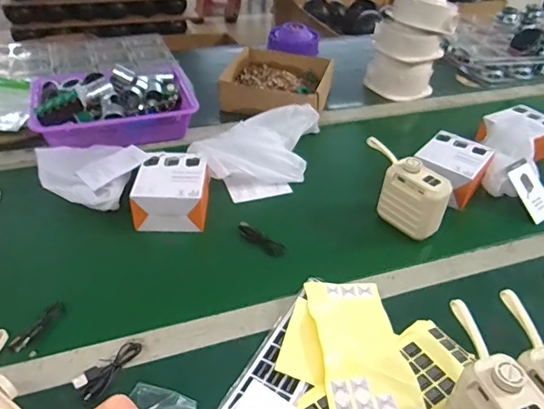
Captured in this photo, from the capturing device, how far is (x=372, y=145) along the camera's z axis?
71.3cm

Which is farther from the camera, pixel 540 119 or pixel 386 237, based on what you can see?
pixel 540 119

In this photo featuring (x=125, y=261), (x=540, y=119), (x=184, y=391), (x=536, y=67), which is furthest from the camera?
(x=536, y=67)

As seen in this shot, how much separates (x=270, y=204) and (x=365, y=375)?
32.6 cm

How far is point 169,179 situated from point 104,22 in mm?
1914

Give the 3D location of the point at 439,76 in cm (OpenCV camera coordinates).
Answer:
(41.6, -31.7, 116.3)

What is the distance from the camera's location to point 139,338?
1.726 feet

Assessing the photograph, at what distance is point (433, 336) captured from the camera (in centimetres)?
53.6

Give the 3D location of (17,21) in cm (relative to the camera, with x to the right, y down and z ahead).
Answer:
(-116.3, -83.4, 214.3)

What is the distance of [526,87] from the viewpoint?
1124 millimetres

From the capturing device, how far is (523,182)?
75.5cm

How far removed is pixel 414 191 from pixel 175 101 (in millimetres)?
452

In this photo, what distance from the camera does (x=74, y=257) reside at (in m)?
0.711

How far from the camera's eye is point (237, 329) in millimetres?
545

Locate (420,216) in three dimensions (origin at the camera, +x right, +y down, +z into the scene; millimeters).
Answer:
(206, 17, 653)

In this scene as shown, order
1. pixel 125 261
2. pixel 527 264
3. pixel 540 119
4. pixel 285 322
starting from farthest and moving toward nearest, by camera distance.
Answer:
pixel 540 119, pixel 125 261, pixel 527 264, pixel 285 322

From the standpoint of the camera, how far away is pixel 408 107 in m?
1.016

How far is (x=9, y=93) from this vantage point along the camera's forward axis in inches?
35.80

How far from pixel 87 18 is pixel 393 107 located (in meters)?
1.799

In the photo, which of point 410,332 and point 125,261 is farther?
point 125,261

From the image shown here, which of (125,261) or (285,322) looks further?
(125,261)

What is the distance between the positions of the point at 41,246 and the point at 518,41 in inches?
46.94

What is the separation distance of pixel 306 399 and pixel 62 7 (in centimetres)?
228.4
